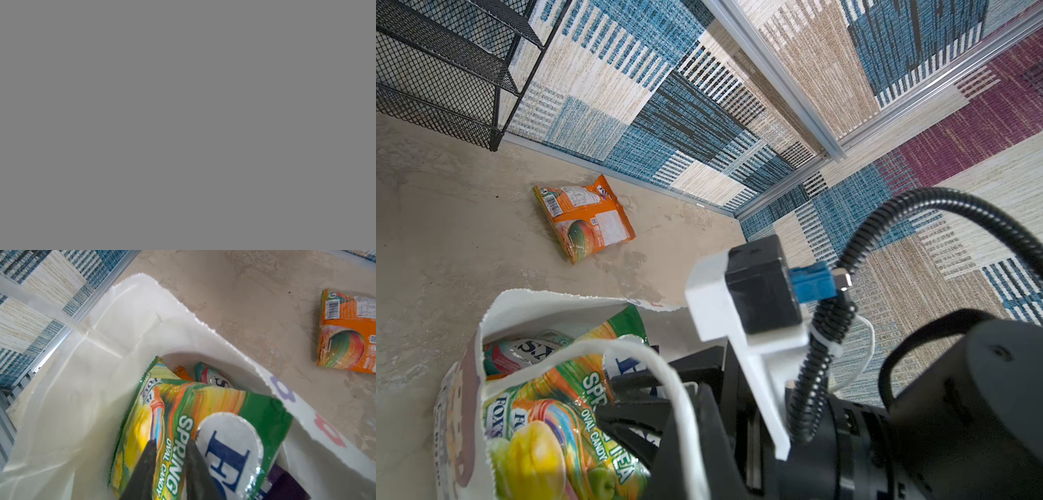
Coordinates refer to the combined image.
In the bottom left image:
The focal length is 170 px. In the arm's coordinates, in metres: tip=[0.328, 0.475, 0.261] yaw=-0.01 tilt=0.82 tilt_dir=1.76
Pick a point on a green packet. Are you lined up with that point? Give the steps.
Green packet: at (219, 399)
Going straight down, the gripper lands at: (173, 448)
Error right in the image ≈ 0.030 m
Error up in the image ≈ 0.027 m
Image right, in the arm's axes = (cos(yaw), sin(yaw)) = (cos(-0.01), sin(-0.01)) = (1.000, -0.010)
Image up, in the arm's axes = (-sin(yaw), cos(yaw)) = (0.010, 1.000)
Move = error right × image right + error up × image up = 0.030 × (1.000, -0.010) + 0.027 × (0.010, 1.000) = (0.030, 0.027) m
New position = tip + move = (0.328, 0.475) + (0.030, 0.027) = (0.358, 0.502) m
Length of the move = √(0.030² + 0.027²) = 0.040 m
Lined up (within 0.02 m)? 0.040 ≥ 0.02, so no
